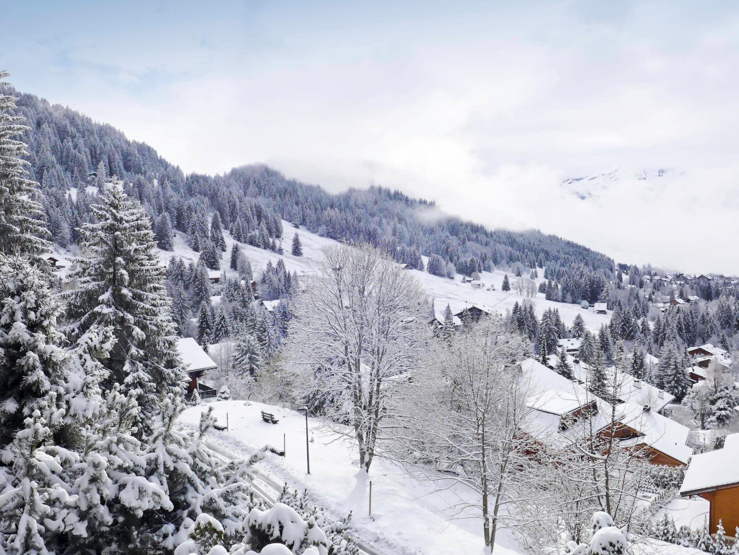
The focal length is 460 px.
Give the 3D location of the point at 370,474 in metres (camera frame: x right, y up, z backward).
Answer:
(0.05, -10.68, -24.67)

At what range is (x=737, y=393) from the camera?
6512 cm

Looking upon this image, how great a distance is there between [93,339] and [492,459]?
52.0 ft

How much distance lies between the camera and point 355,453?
27.6 metres

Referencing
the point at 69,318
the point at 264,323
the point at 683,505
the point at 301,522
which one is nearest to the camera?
the point at 301,522

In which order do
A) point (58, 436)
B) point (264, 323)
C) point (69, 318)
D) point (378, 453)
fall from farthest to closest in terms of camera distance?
point (264, 323)
point (378, 453)
point (69, 318)
point (58, 436)

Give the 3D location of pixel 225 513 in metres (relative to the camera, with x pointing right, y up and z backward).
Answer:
(-2.03, -3.34, -6.48)

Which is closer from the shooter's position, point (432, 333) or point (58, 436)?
point (58, 436)

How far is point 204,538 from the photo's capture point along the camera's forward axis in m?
4.52

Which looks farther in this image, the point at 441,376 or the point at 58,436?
the point at 441,376

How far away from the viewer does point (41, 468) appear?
19.7 feet

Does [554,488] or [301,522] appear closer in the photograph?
[301,522]

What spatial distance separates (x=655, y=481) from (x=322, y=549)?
128ft

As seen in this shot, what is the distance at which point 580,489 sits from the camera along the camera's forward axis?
15690 mm

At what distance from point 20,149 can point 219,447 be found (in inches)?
757

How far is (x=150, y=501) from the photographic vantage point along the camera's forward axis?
5911 mm

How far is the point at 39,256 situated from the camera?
18.6m

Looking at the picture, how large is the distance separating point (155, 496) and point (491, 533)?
51.2 feet

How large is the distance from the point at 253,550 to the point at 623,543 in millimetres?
3228

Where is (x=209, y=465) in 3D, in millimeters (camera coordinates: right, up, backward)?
(-2422, -2858, -6972)

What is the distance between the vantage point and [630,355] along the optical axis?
50.0ft

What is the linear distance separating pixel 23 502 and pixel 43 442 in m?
2.05

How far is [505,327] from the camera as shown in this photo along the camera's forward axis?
127 feet
